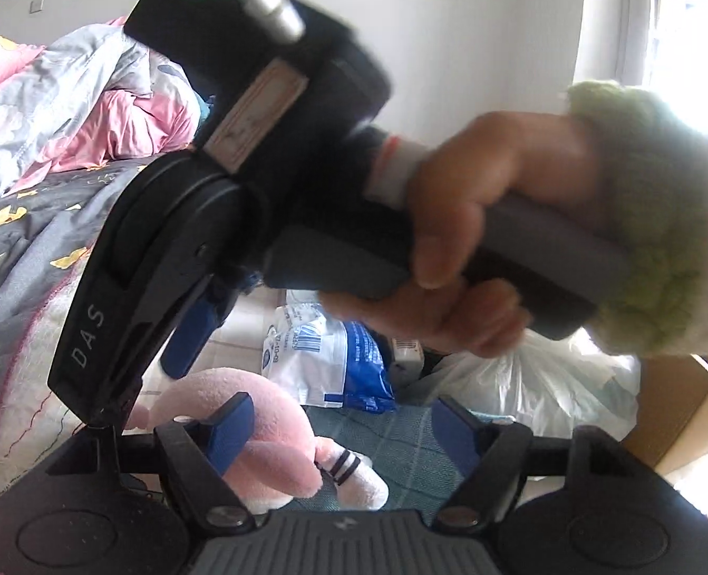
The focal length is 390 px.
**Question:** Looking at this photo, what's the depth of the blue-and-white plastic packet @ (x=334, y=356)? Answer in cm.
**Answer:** 24.4

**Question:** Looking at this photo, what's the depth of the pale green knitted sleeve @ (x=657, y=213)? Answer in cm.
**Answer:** 10.4

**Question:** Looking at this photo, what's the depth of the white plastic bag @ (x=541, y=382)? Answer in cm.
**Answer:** 23.5

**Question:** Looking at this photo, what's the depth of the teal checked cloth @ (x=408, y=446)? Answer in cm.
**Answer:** 23.0

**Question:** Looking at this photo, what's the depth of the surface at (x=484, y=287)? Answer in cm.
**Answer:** 11.6

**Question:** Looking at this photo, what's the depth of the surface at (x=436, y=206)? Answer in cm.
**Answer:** 10.4

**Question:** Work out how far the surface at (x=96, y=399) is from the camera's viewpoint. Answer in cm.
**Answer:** 9.7

